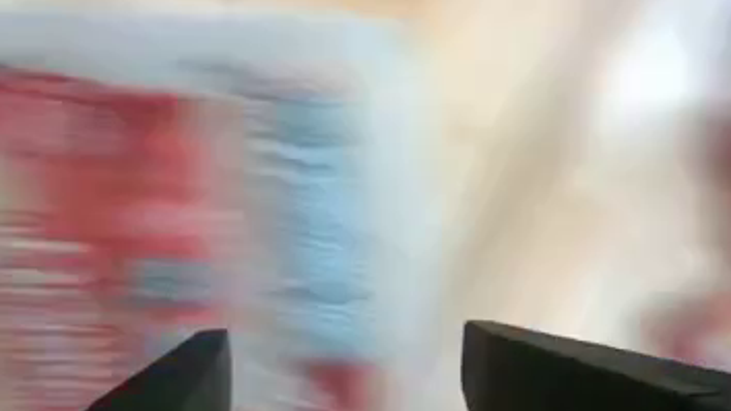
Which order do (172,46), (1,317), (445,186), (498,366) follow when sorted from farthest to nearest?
(445,186) > (172,46) > (1,317) > (498,366)

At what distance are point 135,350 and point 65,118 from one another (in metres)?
0.091

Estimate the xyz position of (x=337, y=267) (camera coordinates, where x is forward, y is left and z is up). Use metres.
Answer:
(0.299, 0.013, -0.028)

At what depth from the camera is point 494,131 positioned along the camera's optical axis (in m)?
0.362

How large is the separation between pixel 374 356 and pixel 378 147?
0.097 metres

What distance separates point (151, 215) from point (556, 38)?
25.6cm

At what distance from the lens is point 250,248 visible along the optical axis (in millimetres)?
276

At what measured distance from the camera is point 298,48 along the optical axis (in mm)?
303

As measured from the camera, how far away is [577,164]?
39.3cm

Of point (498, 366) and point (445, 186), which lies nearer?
point (498, 366)

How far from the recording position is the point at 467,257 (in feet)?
1.122

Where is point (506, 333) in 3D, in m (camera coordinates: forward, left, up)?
(0.095, -0.019, -0.018)

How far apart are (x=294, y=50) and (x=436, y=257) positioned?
119 mm

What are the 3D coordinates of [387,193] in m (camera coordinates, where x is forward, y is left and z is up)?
(0.320, -0.009, 0.006)

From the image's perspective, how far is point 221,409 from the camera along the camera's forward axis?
9.5 centimetres

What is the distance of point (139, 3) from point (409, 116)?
137 mm

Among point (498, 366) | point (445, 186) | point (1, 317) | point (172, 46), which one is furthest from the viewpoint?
point (445, 186)

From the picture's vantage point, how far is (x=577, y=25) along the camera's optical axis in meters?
0.404

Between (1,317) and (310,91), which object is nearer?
(1,317)

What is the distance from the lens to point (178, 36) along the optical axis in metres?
0.272

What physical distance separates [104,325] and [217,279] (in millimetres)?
49

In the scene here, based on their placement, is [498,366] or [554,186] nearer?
[498,366]

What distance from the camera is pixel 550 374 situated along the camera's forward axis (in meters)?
0.081
